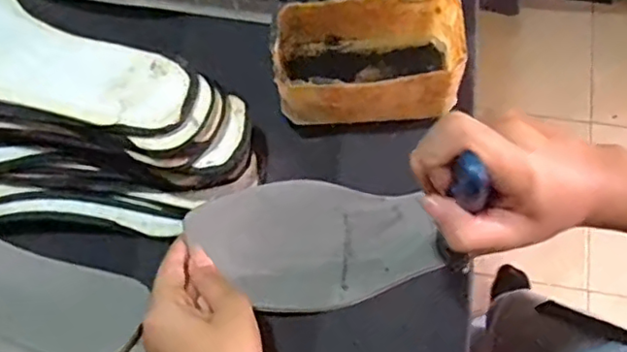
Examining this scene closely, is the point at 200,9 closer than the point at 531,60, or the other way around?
the point at 200,9

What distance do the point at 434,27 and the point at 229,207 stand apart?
19.5cm

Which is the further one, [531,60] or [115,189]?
[531,60]

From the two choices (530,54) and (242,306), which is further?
(530,54)

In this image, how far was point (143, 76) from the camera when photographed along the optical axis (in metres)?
0.381

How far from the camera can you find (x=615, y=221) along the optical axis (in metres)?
0.292

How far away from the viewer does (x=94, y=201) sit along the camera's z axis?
1.377 feet

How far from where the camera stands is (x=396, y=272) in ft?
1.285

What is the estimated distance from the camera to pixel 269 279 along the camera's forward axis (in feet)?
1.280

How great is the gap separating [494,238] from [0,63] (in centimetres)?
31.5

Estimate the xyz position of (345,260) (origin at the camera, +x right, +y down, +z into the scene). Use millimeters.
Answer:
(21, 56, 397)

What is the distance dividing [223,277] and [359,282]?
87 millimetres

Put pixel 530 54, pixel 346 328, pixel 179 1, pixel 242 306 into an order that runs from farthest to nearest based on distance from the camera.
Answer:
pixel 530 54, pixel 179 1, pixel 346 328, pixel 242 306

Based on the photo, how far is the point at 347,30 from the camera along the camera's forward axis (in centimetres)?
43.6

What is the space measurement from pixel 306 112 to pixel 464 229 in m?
0.170

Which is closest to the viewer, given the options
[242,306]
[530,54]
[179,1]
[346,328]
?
[242,306]

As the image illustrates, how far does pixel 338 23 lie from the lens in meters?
0.431

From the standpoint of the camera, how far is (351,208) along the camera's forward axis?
40.9cm

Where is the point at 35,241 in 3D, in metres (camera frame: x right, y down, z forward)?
(-0.194, 0.046, 0.435)

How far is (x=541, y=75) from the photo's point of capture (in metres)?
1.399

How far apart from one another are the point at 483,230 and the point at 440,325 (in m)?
0.132

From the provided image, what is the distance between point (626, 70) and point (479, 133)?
1349mm

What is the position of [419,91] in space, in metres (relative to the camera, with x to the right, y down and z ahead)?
(0.069, -0.054, 0.386)
